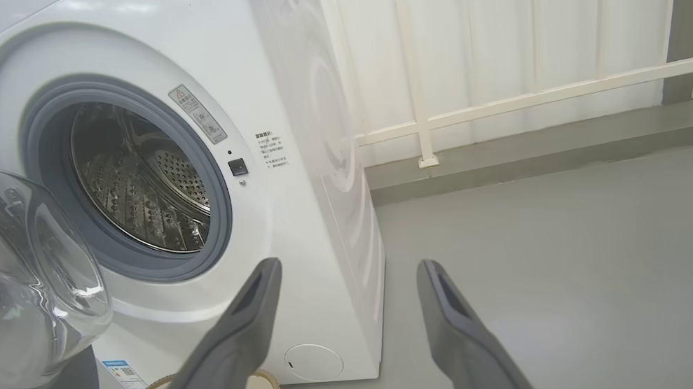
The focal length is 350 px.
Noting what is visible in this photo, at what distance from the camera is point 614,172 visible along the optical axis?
1.082 meters

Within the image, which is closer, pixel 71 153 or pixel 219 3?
pixel 219 3

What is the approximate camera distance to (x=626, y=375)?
1.704ft

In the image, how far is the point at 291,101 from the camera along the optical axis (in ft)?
1.458

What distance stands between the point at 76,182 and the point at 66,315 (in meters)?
0.307

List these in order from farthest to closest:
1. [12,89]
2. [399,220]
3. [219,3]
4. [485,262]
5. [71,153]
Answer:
[399,220], [485,262], [71,153], [12,89], [219,3]

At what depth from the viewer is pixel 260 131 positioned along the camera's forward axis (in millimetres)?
431

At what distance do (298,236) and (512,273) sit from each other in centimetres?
57.1

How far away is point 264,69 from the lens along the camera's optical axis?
1.319ft

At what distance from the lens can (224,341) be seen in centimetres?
7.4

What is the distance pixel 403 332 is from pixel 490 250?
34.7 centimetres

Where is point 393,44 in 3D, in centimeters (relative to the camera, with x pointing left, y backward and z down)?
(-15.6, -124.6, -50.5)

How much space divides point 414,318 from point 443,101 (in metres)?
0.851

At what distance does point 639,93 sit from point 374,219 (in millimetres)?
1142

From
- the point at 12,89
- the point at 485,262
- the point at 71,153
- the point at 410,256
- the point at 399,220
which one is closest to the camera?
the point at 12,89

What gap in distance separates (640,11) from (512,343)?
1.139 m

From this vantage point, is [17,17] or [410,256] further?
[410,256]

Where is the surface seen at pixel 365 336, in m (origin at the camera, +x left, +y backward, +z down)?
(-0.031, -0.563, 0.241)

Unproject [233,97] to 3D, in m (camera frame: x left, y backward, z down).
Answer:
(0.133, -0.419, -0.113)

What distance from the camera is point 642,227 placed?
822 millimetres

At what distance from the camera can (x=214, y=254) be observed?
54.2cm

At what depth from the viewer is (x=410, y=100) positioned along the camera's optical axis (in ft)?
4.303

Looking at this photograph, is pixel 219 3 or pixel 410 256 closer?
pixel 219 3
